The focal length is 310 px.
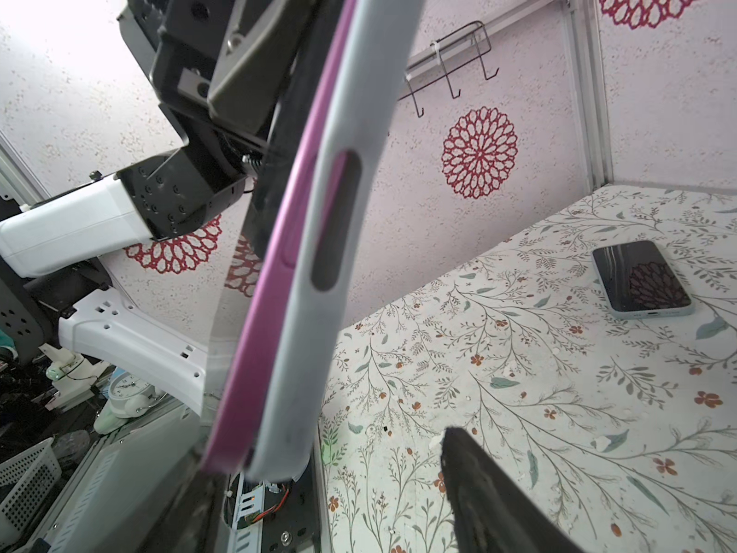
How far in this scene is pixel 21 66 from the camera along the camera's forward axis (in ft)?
1.42

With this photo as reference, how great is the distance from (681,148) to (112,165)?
1011 mm

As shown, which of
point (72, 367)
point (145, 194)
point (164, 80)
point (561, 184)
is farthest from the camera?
point (72, 367)

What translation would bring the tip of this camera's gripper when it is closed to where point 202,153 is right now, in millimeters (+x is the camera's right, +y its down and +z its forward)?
(-110, -132, 117)

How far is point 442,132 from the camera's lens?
2.100ft

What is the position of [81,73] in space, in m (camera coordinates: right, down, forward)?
(-0.476, -0.315, 0.457)

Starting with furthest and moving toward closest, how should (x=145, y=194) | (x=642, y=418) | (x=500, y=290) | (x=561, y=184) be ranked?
(x=561, y=184) > (x=500, y=290) > (x=642, y=418) > (x=145, y=194)

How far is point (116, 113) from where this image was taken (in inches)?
19.11

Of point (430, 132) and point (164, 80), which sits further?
point (430, 132)

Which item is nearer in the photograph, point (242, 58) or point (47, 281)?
point (242, 58)

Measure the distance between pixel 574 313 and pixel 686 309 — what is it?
0.337 ft

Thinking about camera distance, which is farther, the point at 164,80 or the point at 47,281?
the point at 47,281

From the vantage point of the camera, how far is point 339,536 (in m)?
0.33

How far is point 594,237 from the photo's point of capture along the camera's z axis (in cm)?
57.0

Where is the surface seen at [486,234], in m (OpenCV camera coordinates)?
(0.265, -0.091, 0.742)

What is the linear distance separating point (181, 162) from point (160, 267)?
0.49 m

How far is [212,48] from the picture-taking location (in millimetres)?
117

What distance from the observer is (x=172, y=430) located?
0.60 m

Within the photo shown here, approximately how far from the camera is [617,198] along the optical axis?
634 mm

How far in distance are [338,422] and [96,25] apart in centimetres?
69.7

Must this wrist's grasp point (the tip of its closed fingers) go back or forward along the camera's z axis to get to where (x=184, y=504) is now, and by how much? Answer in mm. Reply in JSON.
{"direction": "back", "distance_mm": 30}

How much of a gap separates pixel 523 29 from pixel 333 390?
0.72m

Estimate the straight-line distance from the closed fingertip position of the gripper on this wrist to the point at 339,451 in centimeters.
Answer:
36.4

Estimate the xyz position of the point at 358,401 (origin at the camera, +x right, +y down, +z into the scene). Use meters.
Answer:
(-0.019, 0.177, 0.475)

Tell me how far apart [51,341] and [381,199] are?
554 millimetres

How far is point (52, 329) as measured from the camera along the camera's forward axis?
30.0 cm

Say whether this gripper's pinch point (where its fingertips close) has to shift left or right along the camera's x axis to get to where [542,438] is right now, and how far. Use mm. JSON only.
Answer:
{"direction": "right", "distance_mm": 186}
